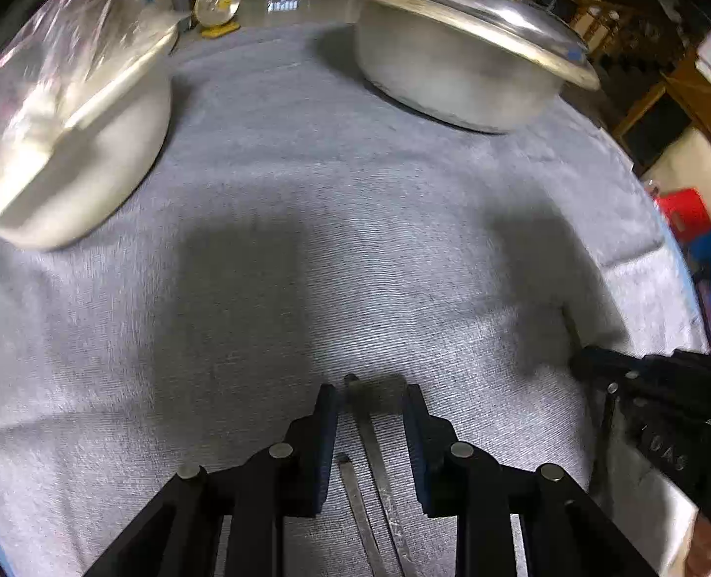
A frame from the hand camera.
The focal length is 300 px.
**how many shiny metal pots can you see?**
there's one shiny metal pot.

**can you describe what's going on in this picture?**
a black gripper reaches over a table covered with a wrinkled grey cloth, with thin sticks lying near its fingers. a white bowl with clear plastic in it sits at the upper left, and a silver pot with a lid is at the top. another black gripper comes in from the right, by another thin stick.

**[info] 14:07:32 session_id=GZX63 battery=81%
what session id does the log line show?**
the session id is GZX63.

**Quick one: depth of the spot at pixel 346,317? Use a full sentence.**
The distance from the camera to the spot at pixel 346,317 is 14.0 cm.

**Estimate the camera's range to the grey cloth at 368,225. Use a full sentence.**
From the lens, the grey cloth at 368,225 is about 16.1 cm away.

